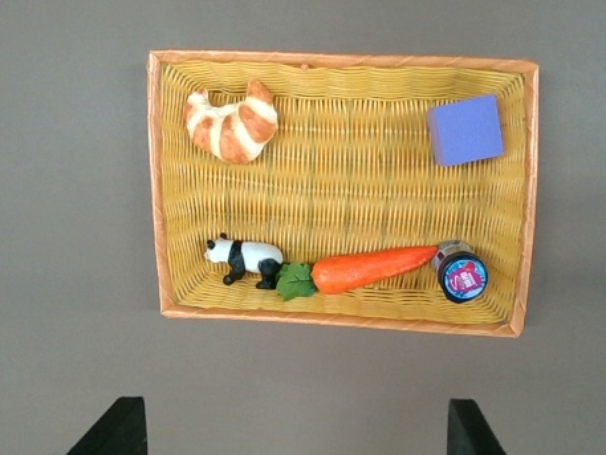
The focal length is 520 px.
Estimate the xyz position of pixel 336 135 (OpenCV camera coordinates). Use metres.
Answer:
(0.038, -0.103, 0.583)

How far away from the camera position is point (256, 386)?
2.091 ft

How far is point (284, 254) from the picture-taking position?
60.7 cm

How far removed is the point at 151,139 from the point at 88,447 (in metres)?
0.46

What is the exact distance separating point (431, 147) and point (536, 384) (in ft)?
1.01

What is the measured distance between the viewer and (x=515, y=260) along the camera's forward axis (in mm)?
526

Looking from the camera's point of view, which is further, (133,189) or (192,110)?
(133,189)

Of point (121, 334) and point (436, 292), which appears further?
point (121, 334)

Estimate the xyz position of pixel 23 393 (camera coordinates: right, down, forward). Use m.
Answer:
(-0.361, 0.214, 0.675)

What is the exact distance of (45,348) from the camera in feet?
2.17

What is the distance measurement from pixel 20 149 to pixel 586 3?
665 millimetres

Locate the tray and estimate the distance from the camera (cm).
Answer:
(338,60), 51.5 cm

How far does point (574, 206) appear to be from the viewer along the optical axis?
0.56m

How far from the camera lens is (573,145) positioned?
1.826 ft

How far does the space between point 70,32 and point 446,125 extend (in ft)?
1.44

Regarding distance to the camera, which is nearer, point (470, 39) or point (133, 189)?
point (470, 39)

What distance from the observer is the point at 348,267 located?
22.53 inches

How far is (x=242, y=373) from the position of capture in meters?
0.64
